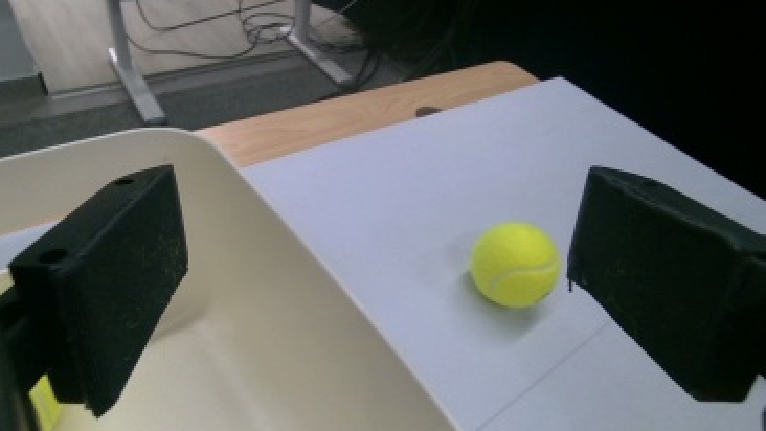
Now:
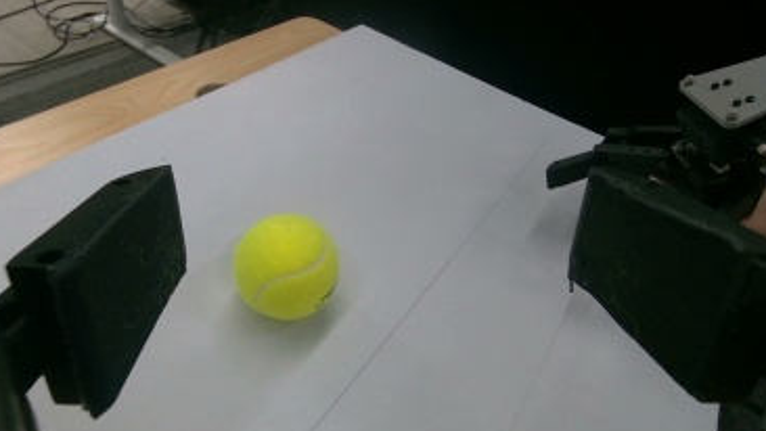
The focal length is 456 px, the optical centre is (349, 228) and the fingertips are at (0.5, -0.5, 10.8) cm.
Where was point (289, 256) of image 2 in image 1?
[531, 255]
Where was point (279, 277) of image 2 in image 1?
[520, 269]
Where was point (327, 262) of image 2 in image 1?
[556, 267]
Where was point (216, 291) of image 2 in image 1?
[445, 273]
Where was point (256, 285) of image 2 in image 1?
[498, 273]
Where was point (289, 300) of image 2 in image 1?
[522, 289]
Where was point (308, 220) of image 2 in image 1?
[541, 231]
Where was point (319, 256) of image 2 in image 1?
[552, 260]
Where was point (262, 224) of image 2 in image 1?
[507, 226]
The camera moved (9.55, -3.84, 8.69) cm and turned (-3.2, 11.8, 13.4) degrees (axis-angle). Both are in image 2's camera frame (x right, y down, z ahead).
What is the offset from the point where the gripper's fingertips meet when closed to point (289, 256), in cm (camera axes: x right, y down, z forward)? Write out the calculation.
Match in image 1: (531, 255)
Lens distortion: small
Without the rotation = (531, 255) rotated by (3.2, -11.8, -13.4) degrees = (428, 199)
Disparity in x = 428 − 289 = 139 px
Pixels from centre = 428 − 349 = 79 px
Depth = (focal length × move right − pixels from centre × move ahead) ÷ disparity = (456 × 9.55 − 79 × 8.69) ÷ 139 = (4354.8 − 686.51) ÷ 139 = 3668.29 ÷ 139 = 26.4 cm
Right of the camera = (x − centre x) × depth ÷ focal length = (289 − 349) × 26.4 ÷ 456 = -3.5 cm
Down from the camera = (y − centre y) × depth ÷ focal length = (256 − 228) × 26.4 ÷ 456 = 1.6 cm
Offset = (right, down, depth) − fingertips = (-3.5, 1.6, 26.4) − (0.5, -0.5, 10.8) = (-4.0, 2.1, 15.6) cm
Between the fingers? no
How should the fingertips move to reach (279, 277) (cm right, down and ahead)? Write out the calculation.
Match in image 1: (520, 269)
Lens distortion: small
Without the rotation = (520, 269) rotated by (3.2, -11.8, -13.4) degrees = (421, 214)
Disparity in x = 421 − 279 = 142 px
Pixels from centre = 421 − 349 = 72 px
Depth = (focal length × move right − pixels from centre × move ahead) ÷ disparity = (456 × 9.55 − 72 × 8.69) ÷ 142 = (4354.8 − 625.68) ÷ 142 = 3729.12 ÷ 142 = 26.3 cm
Right of the camera = (x − centre x) × depth ÷ focal length = (279 − 349) × 26.3 ÷ 456 = -4.0 cm
Down from the camera = (y − centre y) × depth ÷ focal length = (277 − 228) × 26.3 ÷ 456 = 2.8 cm
Offset = (right, down, depth) − fingertips = (-4.0, 2.8, 26.3) − (0.5, -0.5, 10.8) = (-4.5, 3.3, 15.5) cm
Between the fingers? no
